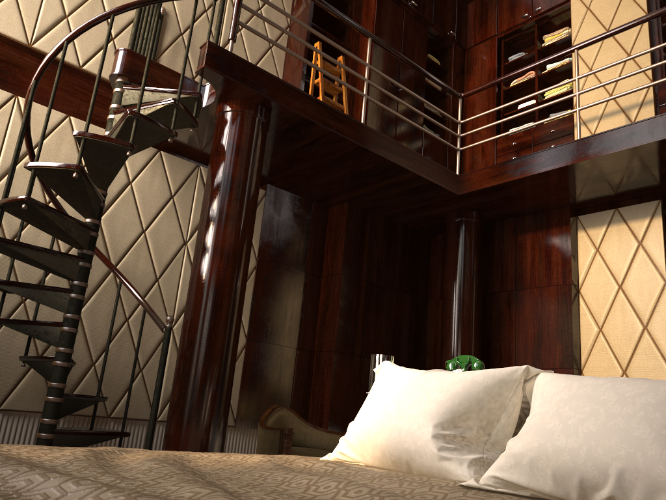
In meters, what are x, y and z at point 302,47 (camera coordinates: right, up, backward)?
(-0.24, 1.63, -4.67)

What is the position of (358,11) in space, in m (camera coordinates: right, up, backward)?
(0.22, 2.13, -5.17)

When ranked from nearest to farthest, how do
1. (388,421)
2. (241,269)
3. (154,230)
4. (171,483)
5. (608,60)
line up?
1. (171,483)
2. (388,421)
3. (241,269)
4. (154,230)
5. (608,60)

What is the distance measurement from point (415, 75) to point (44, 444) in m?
4.16

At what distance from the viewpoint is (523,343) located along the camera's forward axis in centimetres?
438

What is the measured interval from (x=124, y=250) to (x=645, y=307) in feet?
11.3

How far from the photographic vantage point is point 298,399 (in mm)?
4387

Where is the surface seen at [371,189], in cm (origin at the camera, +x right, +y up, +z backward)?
(29, 46, -444)

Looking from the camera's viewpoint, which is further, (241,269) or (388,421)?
(241,269)

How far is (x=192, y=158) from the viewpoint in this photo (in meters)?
4.18

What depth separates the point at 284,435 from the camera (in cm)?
328

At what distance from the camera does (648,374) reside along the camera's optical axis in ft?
12.3

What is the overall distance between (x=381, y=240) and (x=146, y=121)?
99.4 inches

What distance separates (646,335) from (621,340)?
16 cm

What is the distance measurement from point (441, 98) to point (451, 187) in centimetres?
170

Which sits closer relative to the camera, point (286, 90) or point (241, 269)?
point (241, 269)

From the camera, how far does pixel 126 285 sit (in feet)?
11.0

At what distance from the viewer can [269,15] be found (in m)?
4.80

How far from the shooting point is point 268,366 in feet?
14.0

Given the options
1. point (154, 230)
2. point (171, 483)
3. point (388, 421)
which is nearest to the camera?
point (171, 483)

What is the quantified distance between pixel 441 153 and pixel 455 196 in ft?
3.45

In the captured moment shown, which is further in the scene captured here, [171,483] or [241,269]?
[241,269]

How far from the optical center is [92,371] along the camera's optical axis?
11.3ft
